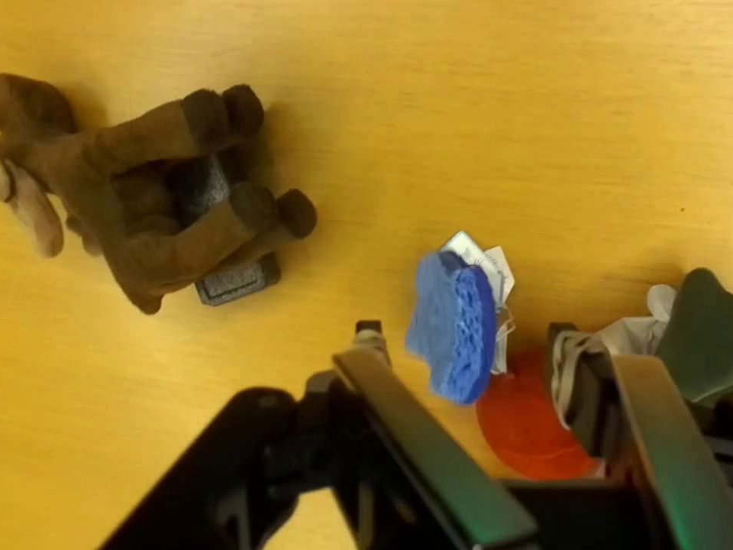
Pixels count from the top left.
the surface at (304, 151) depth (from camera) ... 37 cm.
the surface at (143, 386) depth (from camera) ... 44 cm.
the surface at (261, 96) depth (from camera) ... 37 cm.
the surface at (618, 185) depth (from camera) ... 33 cm.
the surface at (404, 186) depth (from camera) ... 36 cm.
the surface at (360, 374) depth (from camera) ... 13 cm.
